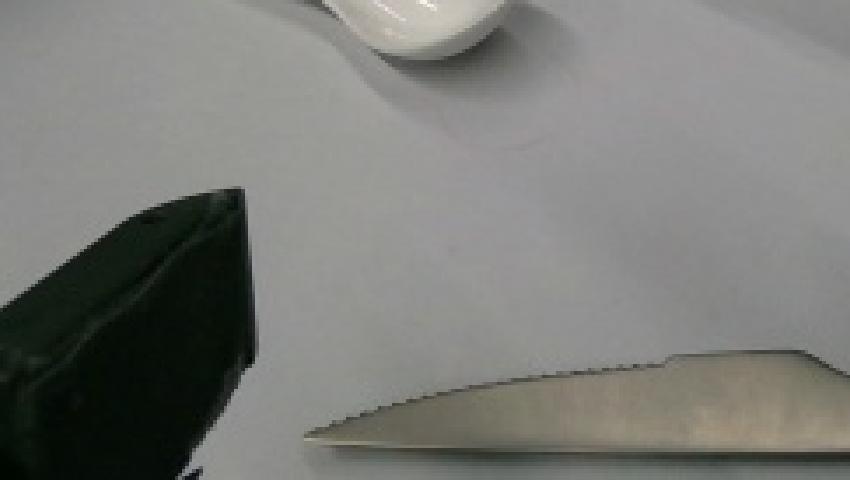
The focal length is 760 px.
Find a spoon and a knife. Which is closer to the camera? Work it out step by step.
Spoon: at (418, 12), depth ≈ 22.2 cm
Knife: at (711, 404), depth ≈ 14.3 cm
Compare the depths: 14.3 < 22.2
Closer to the camera: knife
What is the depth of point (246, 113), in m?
0.222
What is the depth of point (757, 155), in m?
0.184
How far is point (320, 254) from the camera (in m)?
0.183
